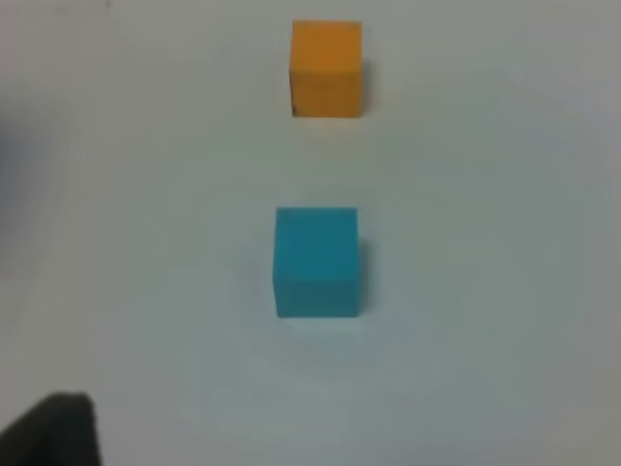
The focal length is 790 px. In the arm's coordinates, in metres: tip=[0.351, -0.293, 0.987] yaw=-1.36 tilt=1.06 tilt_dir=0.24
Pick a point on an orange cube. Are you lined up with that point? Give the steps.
Orange cube: at (327, 67)
Going straight down, the gripper lands: below the image
Gap right in the image ≈ -0.005 m
Gap up in the image ≈ 0.300 m
Image right, in the arm's axes = (cos(yaw), sin(yaw)) = (cos(-1.36), sin(-1.36)) = (0.209, -0.978)
Image up, in the arm's axes = (-sin(yaw), cos(yaw)) = (0.978, 0.209)
Move = gap right × image right + gap up × image up = -0.005 × (0.209, -0.978) + 0.300 × (0.978, 0.209) = (0.292, 0.068) m
New position = tip + move = (0.351, -0.293) + (0.292, 0.068) = (0.643, -0.225) m
Length of the move = √(0.292² + 0.068²) = 0.300 m
Lined up (within 0.02 m)? 0.300 ≥ 0.02, so no
